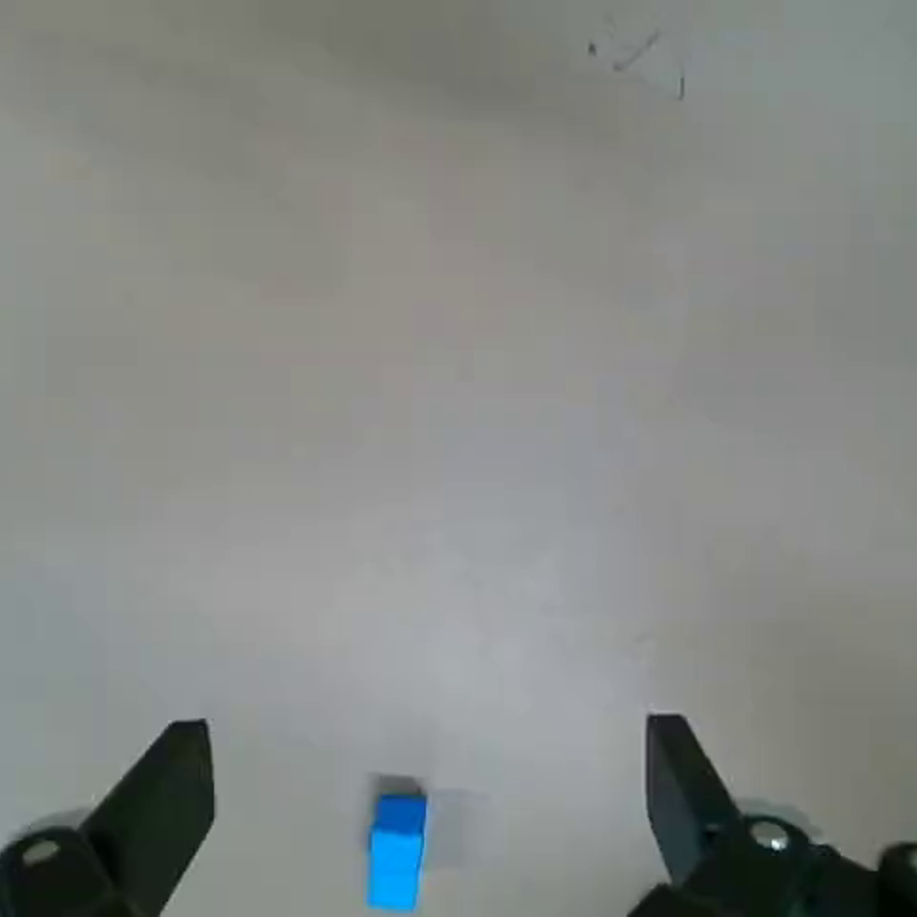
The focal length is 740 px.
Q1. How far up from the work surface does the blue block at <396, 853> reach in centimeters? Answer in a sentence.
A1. Its top is 2.1 centimeters up.

